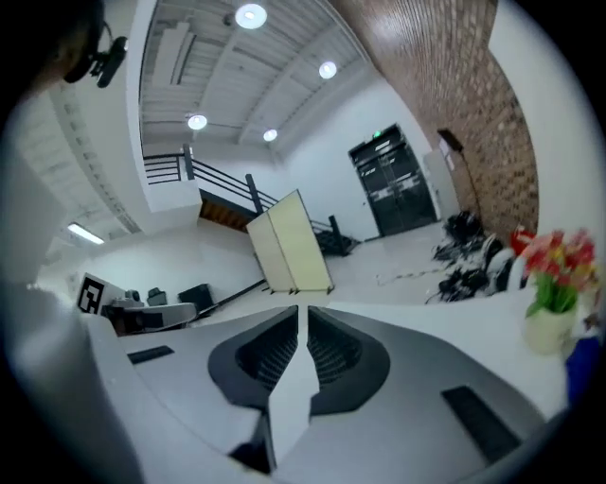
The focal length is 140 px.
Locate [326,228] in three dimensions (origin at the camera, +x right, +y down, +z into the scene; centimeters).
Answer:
(92.4, -41.7, 566.2)

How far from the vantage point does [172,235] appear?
3083mm

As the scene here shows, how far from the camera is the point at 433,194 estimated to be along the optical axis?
10.808 ft

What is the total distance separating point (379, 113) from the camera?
3.395 m

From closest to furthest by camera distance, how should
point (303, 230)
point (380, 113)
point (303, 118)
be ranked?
point (303, 230) → point (380, 113) → point (303, 118)

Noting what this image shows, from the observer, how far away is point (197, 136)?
385.6 centimetres

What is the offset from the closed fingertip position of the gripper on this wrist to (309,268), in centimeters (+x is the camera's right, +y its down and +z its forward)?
(11.6, 50.0, 245.2)

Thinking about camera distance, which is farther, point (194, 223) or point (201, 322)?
point (194, 223)

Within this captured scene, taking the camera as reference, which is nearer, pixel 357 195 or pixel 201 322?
pixel 201 322

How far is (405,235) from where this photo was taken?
3700mm

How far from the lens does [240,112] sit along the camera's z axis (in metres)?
3.916

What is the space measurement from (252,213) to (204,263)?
1.981 m

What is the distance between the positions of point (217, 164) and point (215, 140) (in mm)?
1299

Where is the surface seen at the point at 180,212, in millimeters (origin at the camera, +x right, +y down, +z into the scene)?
(-2661, -574, 2510)

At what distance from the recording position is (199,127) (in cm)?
293.9

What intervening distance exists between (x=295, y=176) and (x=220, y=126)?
12.141ft

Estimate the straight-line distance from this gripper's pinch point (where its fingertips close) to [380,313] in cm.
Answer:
42.3

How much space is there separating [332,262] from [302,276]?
167.7 cm

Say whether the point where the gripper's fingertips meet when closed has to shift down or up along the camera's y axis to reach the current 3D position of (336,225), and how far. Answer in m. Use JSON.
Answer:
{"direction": "up", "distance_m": 0.443}

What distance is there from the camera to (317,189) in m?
5.609

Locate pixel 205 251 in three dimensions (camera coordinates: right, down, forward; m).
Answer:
(-2.791, 0.383, 3.633)

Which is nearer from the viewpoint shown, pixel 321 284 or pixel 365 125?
pixel 321 284

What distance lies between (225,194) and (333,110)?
4.941 m

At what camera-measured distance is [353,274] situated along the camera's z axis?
2.670 meters

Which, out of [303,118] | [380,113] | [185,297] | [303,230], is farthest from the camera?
[303,118]

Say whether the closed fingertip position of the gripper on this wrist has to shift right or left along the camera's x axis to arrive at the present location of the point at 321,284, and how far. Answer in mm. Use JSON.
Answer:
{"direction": "right", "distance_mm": 334}

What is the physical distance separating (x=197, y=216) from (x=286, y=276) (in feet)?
9.024
